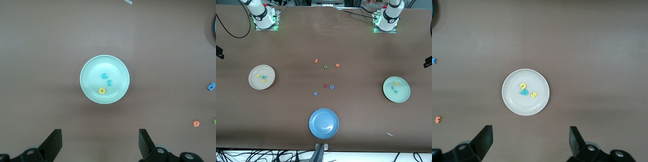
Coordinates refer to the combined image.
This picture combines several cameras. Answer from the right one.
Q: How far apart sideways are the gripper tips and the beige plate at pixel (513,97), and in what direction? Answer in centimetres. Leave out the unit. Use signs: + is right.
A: -10.5
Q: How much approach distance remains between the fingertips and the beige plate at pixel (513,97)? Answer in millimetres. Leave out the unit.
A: 396
